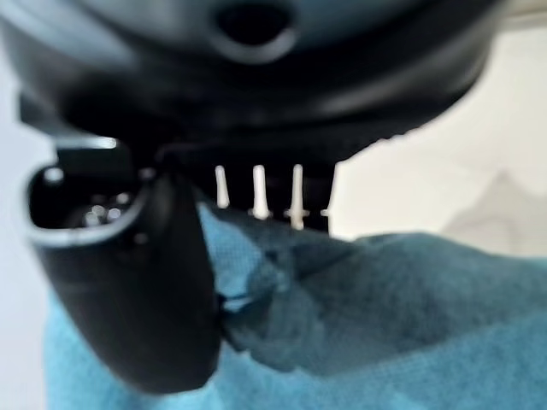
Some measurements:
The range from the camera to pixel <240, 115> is 6.1 centimetres.
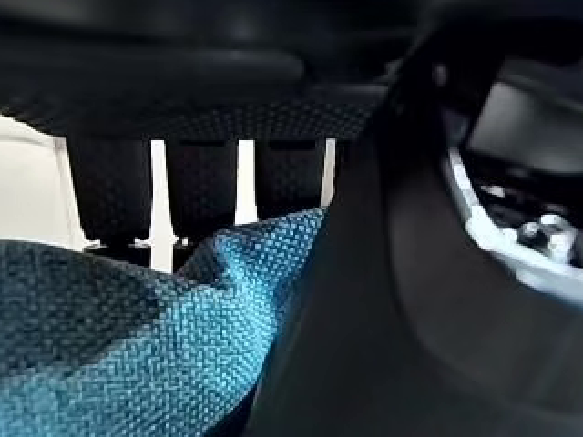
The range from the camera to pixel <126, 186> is 10.3 centimetres.
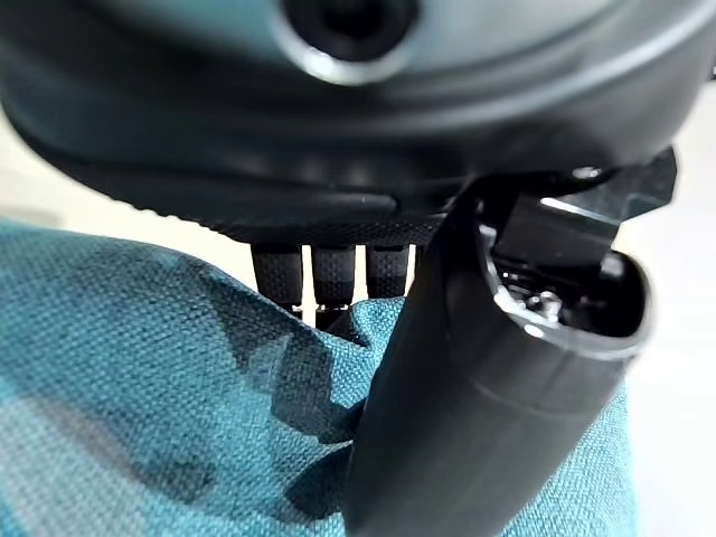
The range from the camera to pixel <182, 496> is 8.3 centimetres.
